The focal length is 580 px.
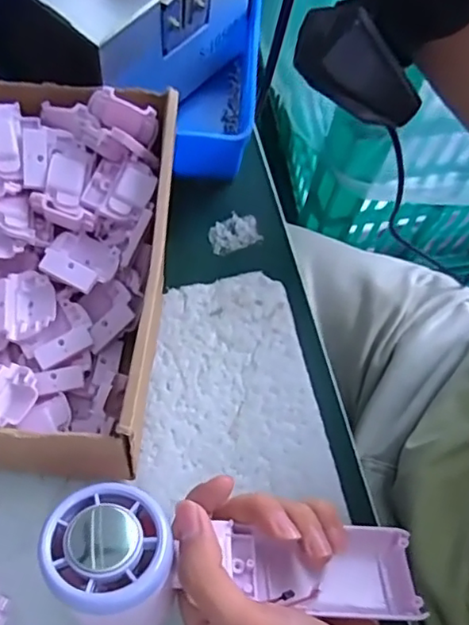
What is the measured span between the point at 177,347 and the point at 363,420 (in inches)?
8.62

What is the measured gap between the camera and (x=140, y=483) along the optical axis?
295 millimetres

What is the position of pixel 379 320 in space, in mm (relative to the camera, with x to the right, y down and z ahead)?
(119, 13, 520)

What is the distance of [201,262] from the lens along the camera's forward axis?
36.4 cm

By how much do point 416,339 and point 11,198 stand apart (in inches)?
13.74

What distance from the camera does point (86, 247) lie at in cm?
32.0

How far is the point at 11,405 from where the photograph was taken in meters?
0.276

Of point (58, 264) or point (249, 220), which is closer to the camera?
point (58, 264)

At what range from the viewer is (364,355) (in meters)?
0.517

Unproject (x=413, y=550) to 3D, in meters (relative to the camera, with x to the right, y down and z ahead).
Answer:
(0.129, 0.175, 0.415)

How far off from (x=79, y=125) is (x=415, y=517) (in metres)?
0.341

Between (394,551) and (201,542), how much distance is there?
9.9 cm

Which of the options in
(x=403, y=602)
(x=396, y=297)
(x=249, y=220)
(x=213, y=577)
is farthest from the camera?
(x=396, y=297)

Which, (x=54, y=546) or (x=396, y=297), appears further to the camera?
(x=396, y=297)

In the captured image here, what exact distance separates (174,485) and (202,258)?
0.141m

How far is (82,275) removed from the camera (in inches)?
11.84

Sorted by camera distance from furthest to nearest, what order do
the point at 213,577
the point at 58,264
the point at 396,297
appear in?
the point at 396,297 → the point at 58,264 → the point at 213,577

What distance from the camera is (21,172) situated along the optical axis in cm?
31.2

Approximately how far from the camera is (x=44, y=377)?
0.951 ft

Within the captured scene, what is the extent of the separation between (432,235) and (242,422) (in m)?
0.508

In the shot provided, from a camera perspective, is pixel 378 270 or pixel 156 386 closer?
pixel 156 386

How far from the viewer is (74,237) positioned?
31.9cm

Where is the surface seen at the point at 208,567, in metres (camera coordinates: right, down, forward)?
(-0.010, 0.101, 0.216)
